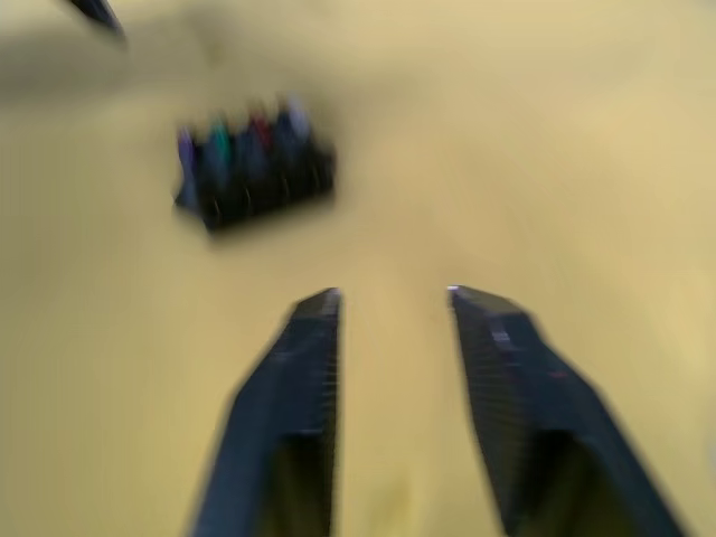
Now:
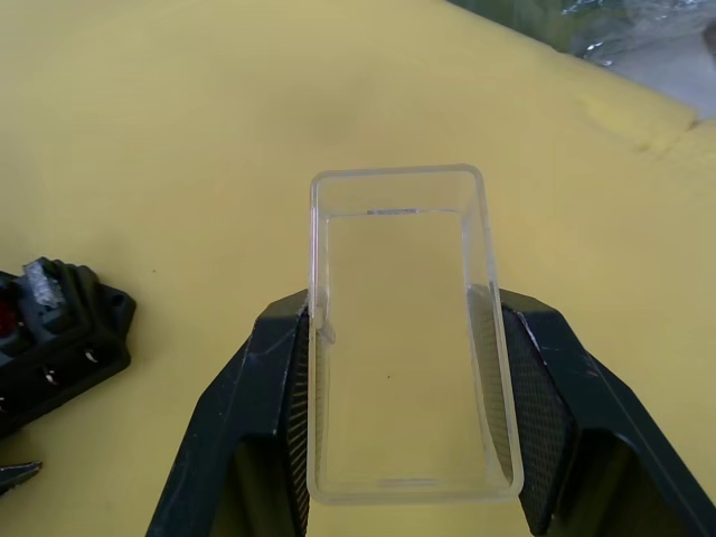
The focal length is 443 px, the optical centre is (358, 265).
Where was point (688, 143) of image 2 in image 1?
out of view
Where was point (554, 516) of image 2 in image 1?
on the gripper
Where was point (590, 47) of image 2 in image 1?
out of view
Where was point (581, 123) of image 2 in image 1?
out of view
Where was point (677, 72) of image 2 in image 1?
out of view
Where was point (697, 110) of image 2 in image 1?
out of view
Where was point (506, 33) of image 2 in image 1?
out of view
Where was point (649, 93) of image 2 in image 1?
out of view
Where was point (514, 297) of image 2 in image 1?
on the gripper
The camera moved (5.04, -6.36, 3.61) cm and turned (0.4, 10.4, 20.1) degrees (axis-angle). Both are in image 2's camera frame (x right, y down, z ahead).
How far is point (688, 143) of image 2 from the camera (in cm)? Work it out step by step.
Match in image 1: out of view, so can't triangulate
Estimated depth ≈ 22.2 cm
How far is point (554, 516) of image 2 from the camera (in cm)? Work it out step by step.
Match in image 1: it moves with the camera, so can't triangulate
Estimated depth ≈ 6.5 cm
